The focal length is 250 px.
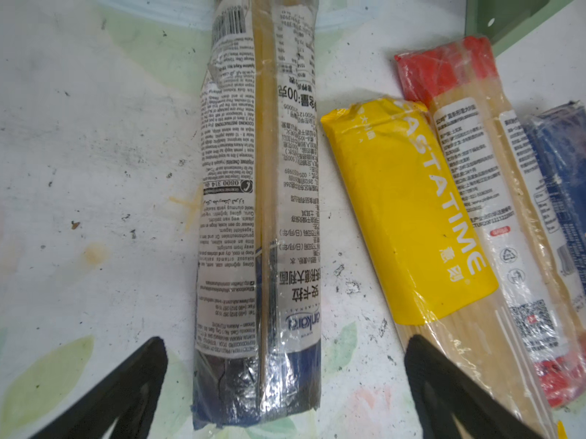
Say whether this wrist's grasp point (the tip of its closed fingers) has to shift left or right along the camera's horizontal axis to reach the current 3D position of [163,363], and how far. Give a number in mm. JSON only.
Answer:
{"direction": "left", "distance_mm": 47}

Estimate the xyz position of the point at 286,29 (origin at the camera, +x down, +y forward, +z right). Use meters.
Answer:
(-0.120, 0.162, -0.004)

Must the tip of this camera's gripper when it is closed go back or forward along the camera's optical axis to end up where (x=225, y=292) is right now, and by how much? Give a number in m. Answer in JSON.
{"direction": "forward", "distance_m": 0.039}

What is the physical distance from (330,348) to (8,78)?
26.4 cm

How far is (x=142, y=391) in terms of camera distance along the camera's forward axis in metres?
0.081

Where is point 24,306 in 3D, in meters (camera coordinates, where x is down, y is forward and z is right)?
(0.047, 0.138, -0.153)

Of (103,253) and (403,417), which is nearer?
(103,253)

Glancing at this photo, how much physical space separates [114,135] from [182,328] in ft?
0.409

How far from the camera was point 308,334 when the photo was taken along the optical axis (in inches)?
5.79

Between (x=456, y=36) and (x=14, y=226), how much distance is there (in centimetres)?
37.6

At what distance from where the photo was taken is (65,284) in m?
0.144

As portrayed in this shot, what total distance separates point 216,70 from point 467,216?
195 millimetres

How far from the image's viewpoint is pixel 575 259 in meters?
0.207

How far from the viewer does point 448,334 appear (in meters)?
0.167

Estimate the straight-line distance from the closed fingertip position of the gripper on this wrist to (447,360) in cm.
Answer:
5.4

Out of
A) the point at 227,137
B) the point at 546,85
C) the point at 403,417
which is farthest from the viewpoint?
the point at 546,85

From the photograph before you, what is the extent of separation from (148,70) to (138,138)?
0.046 m

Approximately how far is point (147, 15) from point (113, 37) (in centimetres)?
2.8

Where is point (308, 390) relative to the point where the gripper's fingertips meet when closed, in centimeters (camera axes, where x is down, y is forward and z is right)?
(4.4, 5.0, 1.2)

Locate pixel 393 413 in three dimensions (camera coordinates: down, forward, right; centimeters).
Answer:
(13.1, 18.5, 7.3)

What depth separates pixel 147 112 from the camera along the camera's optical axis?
16.4 cm

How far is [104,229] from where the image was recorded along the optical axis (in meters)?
0.151

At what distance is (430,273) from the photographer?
0.168m

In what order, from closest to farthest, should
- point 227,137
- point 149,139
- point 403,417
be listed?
point 227,137
point 149,139
point 403,417

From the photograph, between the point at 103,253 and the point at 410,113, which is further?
the point at 410,113

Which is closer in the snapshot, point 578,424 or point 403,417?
point 403,417

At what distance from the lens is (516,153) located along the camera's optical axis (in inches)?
7.57
